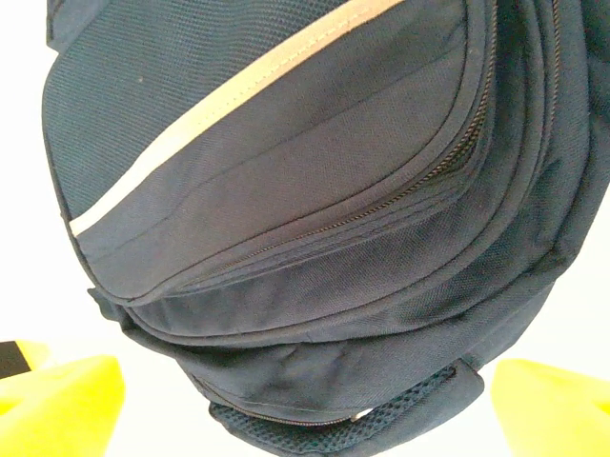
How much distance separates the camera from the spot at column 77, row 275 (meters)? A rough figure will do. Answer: 0.38 meters.
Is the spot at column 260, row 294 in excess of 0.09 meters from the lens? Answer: Yes.
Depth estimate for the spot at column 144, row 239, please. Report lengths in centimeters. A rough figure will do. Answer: 18 centimeters.
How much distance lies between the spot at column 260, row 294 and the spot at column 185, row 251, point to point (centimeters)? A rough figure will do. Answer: 4 centimeters.
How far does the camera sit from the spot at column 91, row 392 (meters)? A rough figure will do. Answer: 0.08 meters.
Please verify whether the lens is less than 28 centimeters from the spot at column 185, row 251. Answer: Yes.
